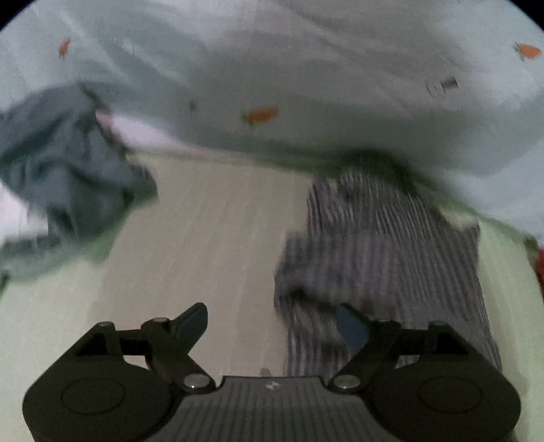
Pick the nearer of point (477,197) and point (349,126).
In the depth comparison of point (477,197) and point (349,126), the closer one is point (349,126).
Can you see whether point (204,156) or point (169,324) is farther from the camera?
Between point (204,156) and point (169,324), the more distant from the lens is point (204,156).
0.3 m — is point (217,145) closer than that to the camera?
no
Is point (173,114) out past 0.6 m from the camera?
no
Give me the range from the camera to point (409,153). Report lengths in m.
In this image, the depth of point (409,153) is roughly 0.375 m.
Let me check the distance from point (217,145) to point (349,126). Report lengths in m.
The 3D distance between point (217,145) and point (349,126) comes to 0.232 m.
Please compute the straight-line distance between point (477,197) and point (173,114). Report lengths in m.
Going straight from point (477,197) to point (173,114) covers 0.633 m.
need distance point (204,156) to point (169,324)
Report lengths in m.
The straight-line distance between point (204,156) and point (169,324) is 0.406 m.
